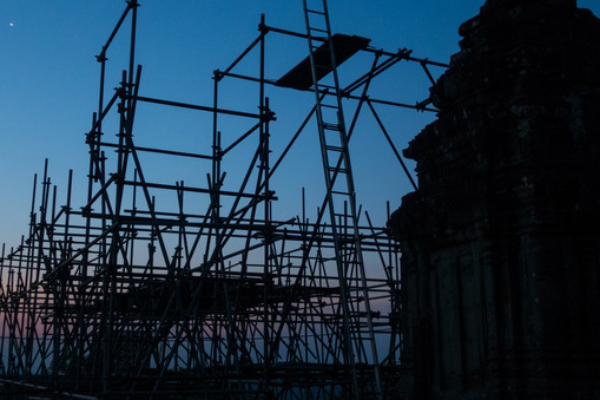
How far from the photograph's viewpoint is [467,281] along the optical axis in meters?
8.83

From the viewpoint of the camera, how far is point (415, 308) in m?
9.55

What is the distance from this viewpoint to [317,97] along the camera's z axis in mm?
10657

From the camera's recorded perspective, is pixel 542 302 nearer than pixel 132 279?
Yes

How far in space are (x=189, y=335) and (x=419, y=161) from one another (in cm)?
754

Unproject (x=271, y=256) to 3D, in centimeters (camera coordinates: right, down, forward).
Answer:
(-69, 137, 1699)

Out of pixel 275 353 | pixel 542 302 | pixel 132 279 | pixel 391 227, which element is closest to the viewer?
pixel 542 302

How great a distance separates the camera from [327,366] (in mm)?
16780

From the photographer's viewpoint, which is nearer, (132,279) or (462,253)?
(462,253)

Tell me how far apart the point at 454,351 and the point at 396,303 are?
37.2 feet

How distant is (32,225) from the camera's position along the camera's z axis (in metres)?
21.0

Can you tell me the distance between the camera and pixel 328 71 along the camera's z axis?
1255 centimetres

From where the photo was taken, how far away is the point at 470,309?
871 cm

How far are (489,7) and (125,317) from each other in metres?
11.1

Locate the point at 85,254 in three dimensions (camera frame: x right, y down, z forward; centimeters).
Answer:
(-410, 104, 1315)

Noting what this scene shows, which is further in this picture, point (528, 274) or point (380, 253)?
point (380, 253)

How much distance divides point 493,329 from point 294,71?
7332mm

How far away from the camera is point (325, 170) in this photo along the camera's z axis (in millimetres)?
10391

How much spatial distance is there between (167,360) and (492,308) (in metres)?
6.69

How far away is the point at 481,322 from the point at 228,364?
711 cm

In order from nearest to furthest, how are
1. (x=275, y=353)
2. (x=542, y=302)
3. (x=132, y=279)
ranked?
1. (x=542, y=302)
2. (x=132, y=279)
3. (x=275, y=353)

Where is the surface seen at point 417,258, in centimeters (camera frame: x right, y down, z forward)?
(159, 79, 958)

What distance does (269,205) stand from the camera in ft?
46.9
